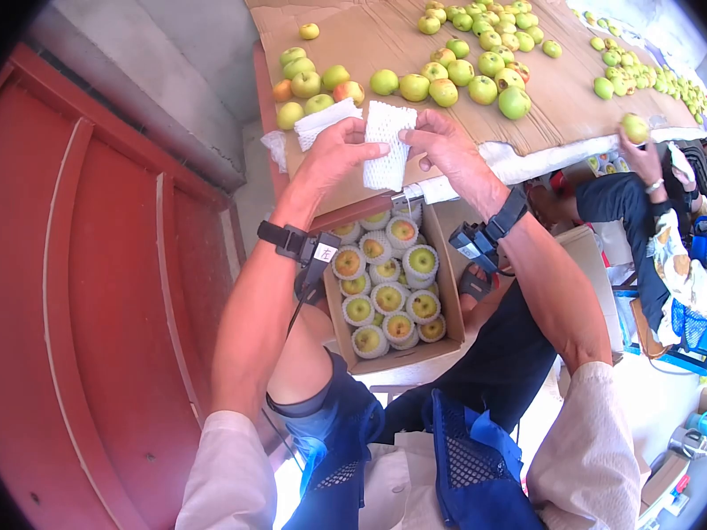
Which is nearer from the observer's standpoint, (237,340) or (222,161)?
(237,340)

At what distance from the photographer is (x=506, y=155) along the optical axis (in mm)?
424

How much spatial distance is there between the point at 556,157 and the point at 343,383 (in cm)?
60.6

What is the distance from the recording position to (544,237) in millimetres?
255

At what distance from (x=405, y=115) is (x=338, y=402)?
0.444 metres

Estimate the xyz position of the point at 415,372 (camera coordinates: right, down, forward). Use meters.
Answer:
(0.190, 0.328, 0.769)

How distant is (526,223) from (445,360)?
61.2cm

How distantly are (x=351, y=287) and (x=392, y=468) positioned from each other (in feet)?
1.539

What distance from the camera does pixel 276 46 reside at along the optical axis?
0.588 m

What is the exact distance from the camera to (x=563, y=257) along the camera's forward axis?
0.245 metres

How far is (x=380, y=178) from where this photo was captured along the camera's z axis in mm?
352

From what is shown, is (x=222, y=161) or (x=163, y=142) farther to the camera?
(x=222, y=161)

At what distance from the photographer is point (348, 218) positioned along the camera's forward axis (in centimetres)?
45.9

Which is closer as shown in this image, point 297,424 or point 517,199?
point 517,199

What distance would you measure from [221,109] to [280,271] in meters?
0.927

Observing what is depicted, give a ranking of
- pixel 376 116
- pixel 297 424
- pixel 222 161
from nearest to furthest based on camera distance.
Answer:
pixel 376 116 → pixel 297 424 → pixel 222 161

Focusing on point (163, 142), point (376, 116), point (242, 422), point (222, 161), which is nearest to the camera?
point (242, 422)

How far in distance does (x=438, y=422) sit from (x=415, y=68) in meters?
0.692

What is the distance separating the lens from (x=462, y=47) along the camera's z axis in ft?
1.491

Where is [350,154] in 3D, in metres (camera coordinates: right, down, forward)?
(-0.004, -0.132, 0.308)

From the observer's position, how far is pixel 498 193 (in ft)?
0.883

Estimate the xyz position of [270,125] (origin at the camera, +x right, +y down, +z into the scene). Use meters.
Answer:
(-0.192, -0.321, 0.547)

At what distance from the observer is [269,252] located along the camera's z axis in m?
0.297
